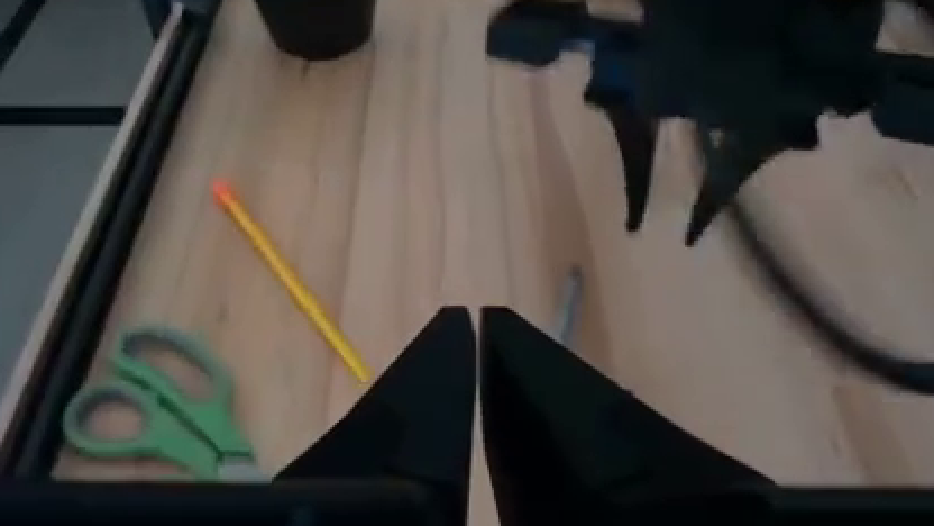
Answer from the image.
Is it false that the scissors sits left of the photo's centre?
no

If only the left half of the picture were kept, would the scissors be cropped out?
no

